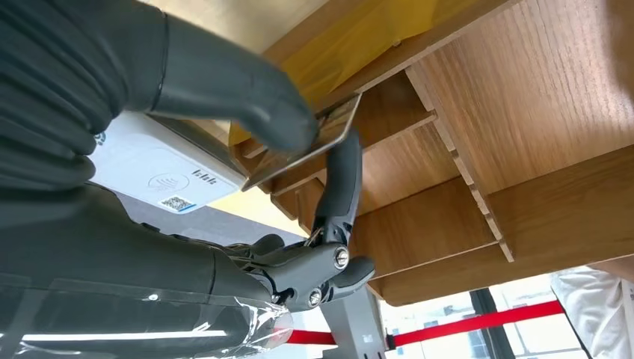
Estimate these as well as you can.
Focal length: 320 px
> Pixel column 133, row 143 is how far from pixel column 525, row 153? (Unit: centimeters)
Close to 25.6cm.
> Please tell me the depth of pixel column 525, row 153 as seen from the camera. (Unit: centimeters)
I'd estimate 20.4cm.
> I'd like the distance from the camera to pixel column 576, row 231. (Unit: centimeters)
Roughly 19.3cm from the viewpoint.
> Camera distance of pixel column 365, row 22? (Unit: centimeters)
That's 15.0cm.
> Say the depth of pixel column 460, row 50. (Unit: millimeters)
The depth is 167mm.
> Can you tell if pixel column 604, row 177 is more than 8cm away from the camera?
yes
